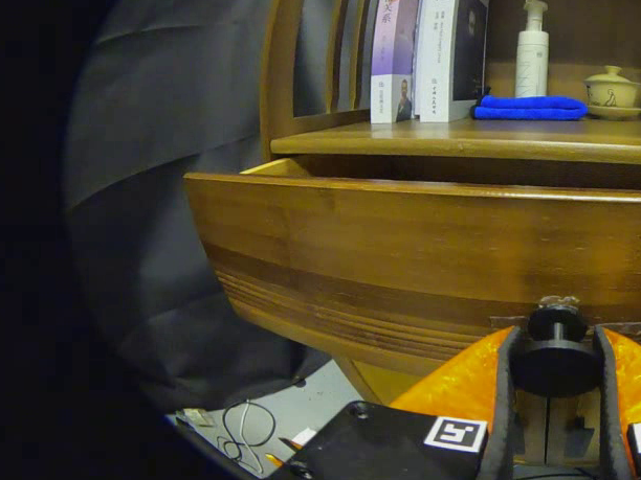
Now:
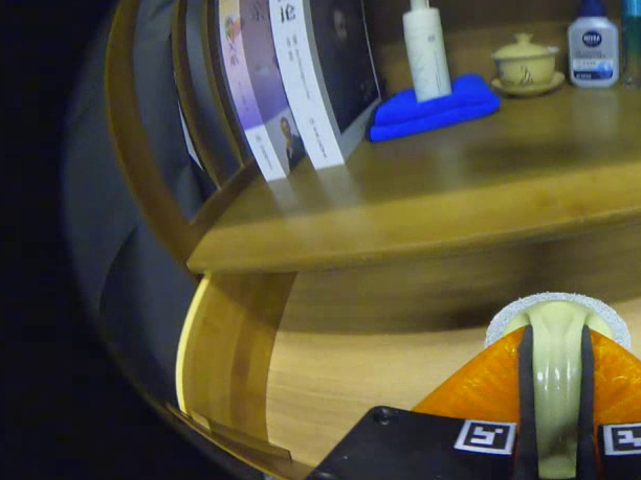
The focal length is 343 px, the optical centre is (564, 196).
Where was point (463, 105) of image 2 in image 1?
[556, 107]
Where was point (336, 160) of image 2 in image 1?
[442, 118]
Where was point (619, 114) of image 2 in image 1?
out of view
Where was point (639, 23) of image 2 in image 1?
out of view
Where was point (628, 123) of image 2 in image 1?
out of view
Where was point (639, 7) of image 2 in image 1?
out of view
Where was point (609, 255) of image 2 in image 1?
out of view
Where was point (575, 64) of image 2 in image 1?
out of view
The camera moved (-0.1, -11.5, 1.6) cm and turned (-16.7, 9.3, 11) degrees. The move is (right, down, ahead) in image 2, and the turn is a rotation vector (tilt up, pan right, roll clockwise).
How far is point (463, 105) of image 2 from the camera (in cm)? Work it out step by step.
In image 1: (556, 107)
Lens distortion: too large to triangulate
Depth ~ 32.1 cm
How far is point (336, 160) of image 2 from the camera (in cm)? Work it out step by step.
In image 1: (442, 118)
Lens distortion: too large to triangulate
Depth ~ 26.5 cm
